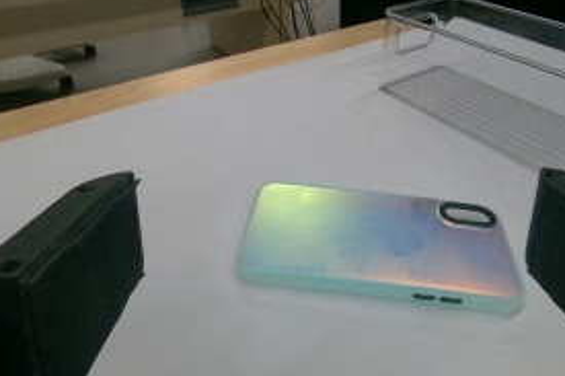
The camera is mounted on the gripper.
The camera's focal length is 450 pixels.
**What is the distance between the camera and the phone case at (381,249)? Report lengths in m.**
0.241 m or so.

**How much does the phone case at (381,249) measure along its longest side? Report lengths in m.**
About 0.147 m.

